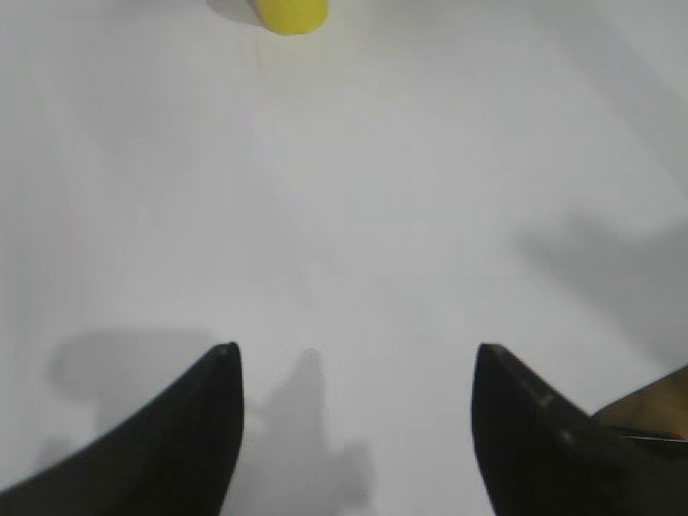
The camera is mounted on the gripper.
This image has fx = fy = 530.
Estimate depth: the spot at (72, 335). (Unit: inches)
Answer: roughly 10.9 in
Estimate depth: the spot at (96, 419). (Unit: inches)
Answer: roughly 10.1 in
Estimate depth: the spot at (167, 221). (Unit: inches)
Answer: roughly 12.0 in
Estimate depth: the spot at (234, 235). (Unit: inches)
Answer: roughly 11.7 in
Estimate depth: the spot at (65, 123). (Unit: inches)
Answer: roughly 13.3 in
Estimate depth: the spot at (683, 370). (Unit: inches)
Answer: roughly 10.1 in
